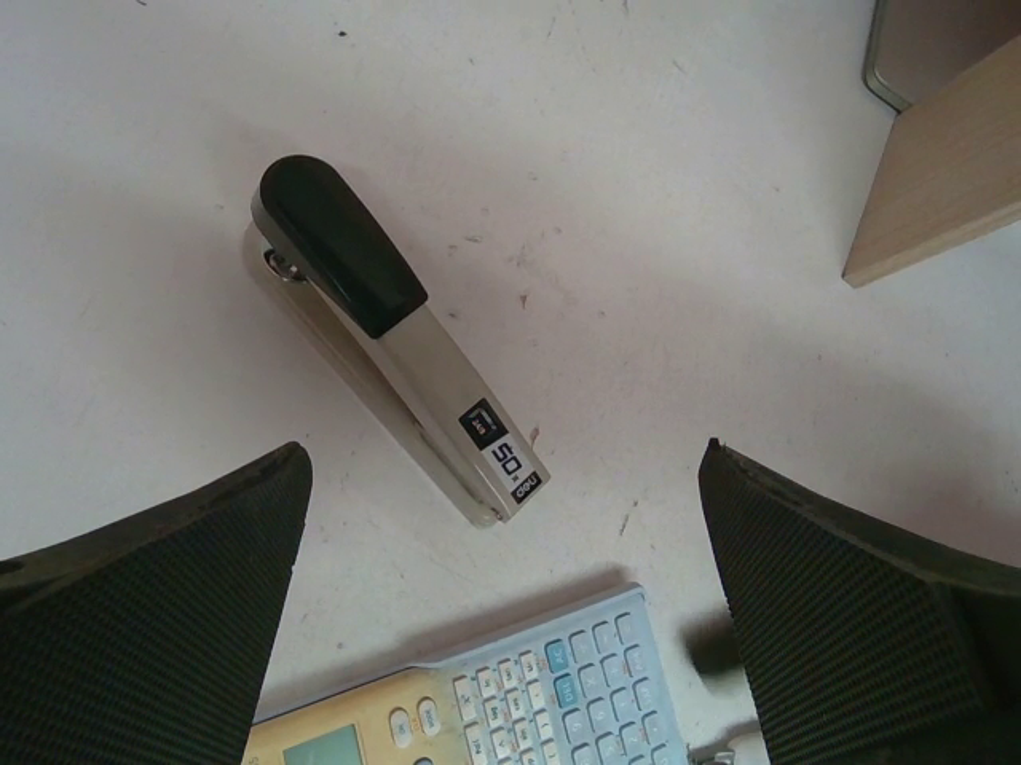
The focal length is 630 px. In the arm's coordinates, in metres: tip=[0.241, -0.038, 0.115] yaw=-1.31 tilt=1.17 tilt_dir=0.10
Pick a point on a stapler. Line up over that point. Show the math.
Stapler: pixel (324, 258)
Spot straight below the gripper: (406, 495)
Offset right in the image ~ -0.042 m
Offset up in the image ~ 0.069 m
Image right, in the arm's axes = (cos(yaw), sin(yaw)) = (cos(-1.31), sin(-1.31)) = (0.258, -0.966)
Image up, in the arm's axes = (-sin(yaw), cos(yaw)) = (0.966, 0.258)
Move = offset right * image right + offset up * image up = -0.042 * (0.258, -0.966) + 0.069 * (0.966, 0.258) = (0.056, 0.058) m
New position = tip + move = (0.241, -0.038) + (0.056, 0.058) = (0.297, 0.020) m
Distance to move = sqrt(0.056**2 + 0.058**2) = 0.081 m
Lined up before moving (within 0.02 m)? 0.081 >= 0.02, so no
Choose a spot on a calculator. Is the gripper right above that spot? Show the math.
Calculator: pixel (565, 689)
Spot straight below the gripper: (406, 495)
Offset right in the image ~ 0.060 m
Offset up in the image ~ -0.072 m
Image right, in the arm's axes = (cos(yaw), sin(yaw)) = (cos(-1.31), sin(-1.31)) = (0.258, -0.966)
Image up, in the arm's axes = (-sin(yaw), cos(yaw)) = (0.966, 0.258)
Move = offset right * image right + offset up * image up = 0.060 * (0.258, -0.966) + (-0.072) * (0.966, 0.258) = (-0.054, -0.077) m
New position = tip + move = (0.241, -0.038) + (-0.054, -0.077) = (0.187, -0.115) m
Distance to move = sqrt((-0.054)**2 + (-0.077)**2) = 0.094 m
Lined up (within 0.02 m)? 0.094 >= 0.02, so no
